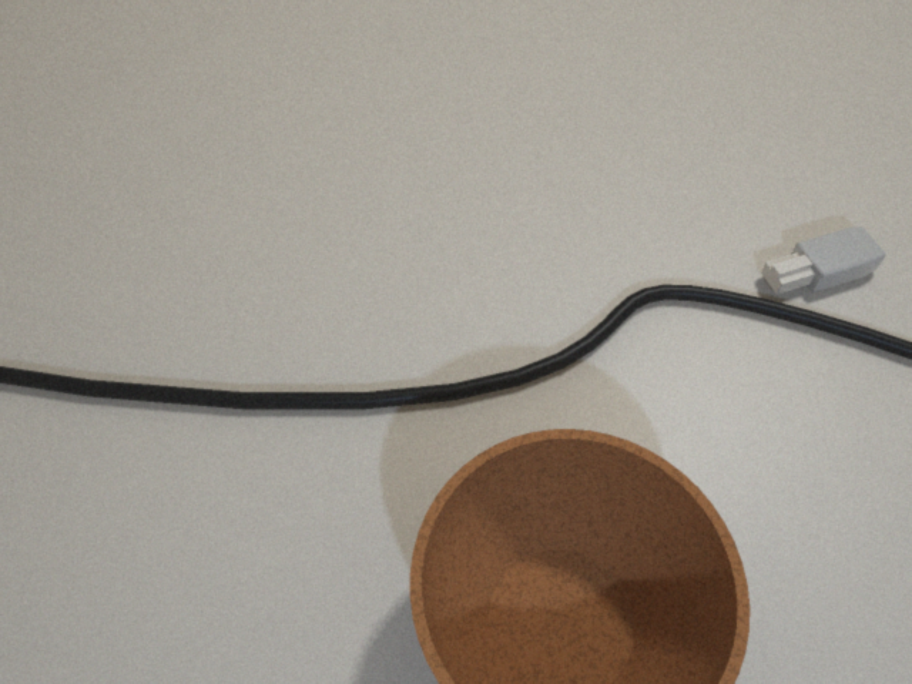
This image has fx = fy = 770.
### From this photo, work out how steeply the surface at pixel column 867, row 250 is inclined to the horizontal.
3 deg.

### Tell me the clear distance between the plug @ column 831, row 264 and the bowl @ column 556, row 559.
11.5 centimetres.

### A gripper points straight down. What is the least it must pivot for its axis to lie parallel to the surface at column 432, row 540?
10 deg.

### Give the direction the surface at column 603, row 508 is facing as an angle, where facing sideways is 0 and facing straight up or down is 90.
29 deg.

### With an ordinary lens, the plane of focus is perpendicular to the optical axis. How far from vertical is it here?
56 deg.

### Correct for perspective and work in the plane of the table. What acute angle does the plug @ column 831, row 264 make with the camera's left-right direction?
20 deg.

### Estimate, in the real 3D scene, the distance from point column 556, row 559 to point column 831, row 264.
15.8 centimetres.

